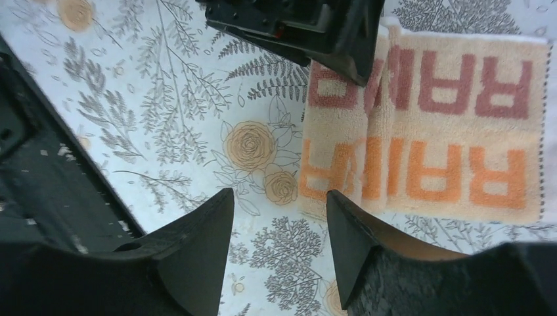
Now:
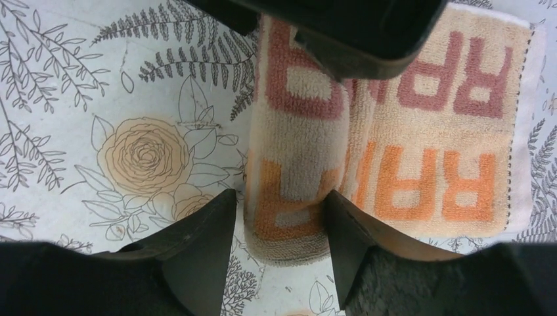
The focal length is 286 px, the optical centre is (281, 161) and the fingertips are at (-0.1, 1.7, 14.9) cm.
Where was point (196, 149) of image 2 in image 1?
[279, 141]
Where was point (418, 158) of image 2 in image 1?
[443, 151]
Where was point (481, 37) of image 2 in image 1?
[494, 55]
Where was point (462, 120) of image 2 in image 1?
[484, 121]
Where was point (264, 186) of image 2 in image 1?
[307, 165]
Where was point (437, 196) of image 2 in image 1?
[463, 183]
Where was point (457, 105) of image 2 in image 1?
[478, 109]
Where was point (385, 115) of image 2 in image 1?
[409, 118]
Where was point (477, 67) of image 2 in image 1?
[493, 79]
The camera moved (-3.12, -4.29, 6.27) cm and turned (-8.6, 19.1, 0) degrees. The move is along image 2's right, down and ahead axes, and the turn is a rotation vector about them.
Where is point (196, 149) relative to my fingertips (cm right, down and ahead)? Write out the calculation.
Match in image 1: (279, 141)
Lens distortion: small
Corrected for the turn = (279, 141) rotated by (8.6, -19.1, 0) degrees = (178, 94)
Parallax in y = 94 - 149 = -55 px
Pixels from centre = 94 - 161 = -67 px
Depth = (focal length * move down - pixels from centre * move ahead) / parallax = (286 * (-4.29) - (-67) * 6.27) / (-55) = (-1226.94 - (-420.09)) / (-55) = -806.85 / (-55) = 14.7 cm
Right of the camera = (x - centre x) * depth / focal length = (196 - 281) * 14.7 / 286 = -4.4 cm
Down from the camera = (y - centre y) * depth / focal length = (149 - 161) * 14.7 / 286 = -0.6 cm
Offset = (right, down, depth) - fingertips = (-4.4, -0.6, 14.7) - (-0.1, 1.7, 14.9) = (-4.3, -2.3, -0.2) cm
Between the fingers? no
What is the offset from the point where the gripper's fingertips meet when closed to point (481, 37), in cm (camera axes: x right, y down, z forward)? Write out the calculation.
Match in image 1: (494, 55)
Lens distortion: small
Corrected for the turn = (494, 55) rotated by (8.6, -19.1, 0) degrees = (380, 26)
Parallax in x = 380 - 481 = -101 px
Pixels from centre = 380 - 281 = 99 px
Depth = (focal length * move right - pixels from centre * move ahead) / parallax = (286 * (-3.12) - 99 * 6.27) / (-101) = (-892.32 - 620.73) / (-101) = -1513.05 / (-101) = 15.0 cm
Right of the camera = (x - centre x) * depth / focal length = (481 - 281) * 15.0 / 286 = 10.5 cm
Down from the camera = (y - centre y) * depth / focal length = (37 - 161) * 15.0 / 286 = -6.5 cm
Offset = (right, down, depth) - fingertips = (10.5, -6.5, 15.0) - (-0.1, 1.7, 14.9) = (10.6, -8.2, 0.1) cm
Between the fingers? no
